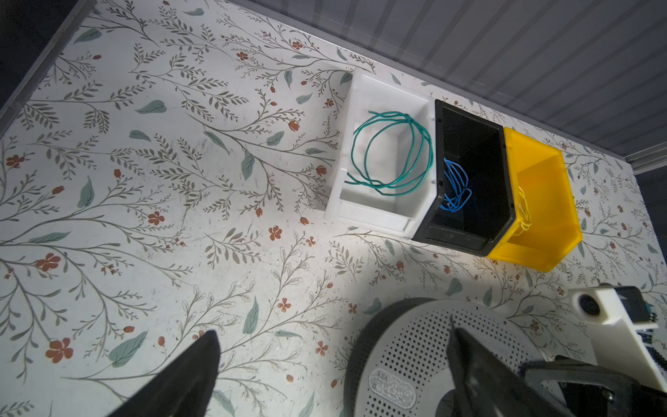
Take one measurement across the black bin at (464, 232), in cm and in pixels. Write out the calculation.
True size ~ 18.3 cm
Edges: (460, 250), (482, 118)
Size in pixels = sqrt((482 - 460)**2 + (250 - 118)**2) = 134 px
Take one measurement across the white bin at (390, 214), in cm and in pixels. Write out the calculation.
True size ~ 18.2 cm
Edges: (374, 230), (400, 85)
Size in pixels = sqrt((400 - 374)**2 + (230 - 85)**2) = 147 px
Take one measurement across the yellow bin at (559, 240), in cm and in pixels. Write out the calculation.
True size ~ 18.2 cm
Edges: (532, 268), (547, 145)
Size in pixels = sqrt((547 - 532)**2 + (268 - 145)**2) = 124 px
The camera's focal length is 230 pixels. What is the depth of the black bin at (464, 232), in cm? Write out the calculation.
Distance from the camera = focal length * true size / size in pixels = 230 * 18.3 / 134 = 31.4 cm
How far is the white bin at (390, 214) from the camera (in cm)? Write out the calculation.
Distance from the camera = focal length * true size / size in pixels = 230 * 18.2 / 147 = 28.5 cm
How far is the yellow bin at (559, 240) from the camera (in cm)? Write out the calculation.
Distance from the camera = focal length * true size / size in pixels = 230 * 18.2 / 124 = 33.8 cm
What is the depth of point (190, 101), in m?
0.306
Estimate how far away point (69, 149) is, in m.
0.252
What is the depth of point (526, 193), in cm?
41.0
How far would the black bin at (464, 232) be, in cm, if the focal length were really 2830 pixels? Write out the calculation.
Distance from the camera = focal length * true size / size in pixels = 2830 * 18.3 / 134 = 386.5 cm
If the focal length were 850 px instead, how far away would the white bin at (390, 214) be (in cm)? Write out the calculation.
Distance from the camera = focal length * true size / size in pixels = 850 * 18.2 / 147 = 105.2 cm
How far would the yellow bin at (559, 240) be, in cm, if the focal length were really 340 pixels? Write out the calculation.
Distance from the camera = focal length * true size / size in pixels = 340 * 18.2 / 124 = 49.9 cm
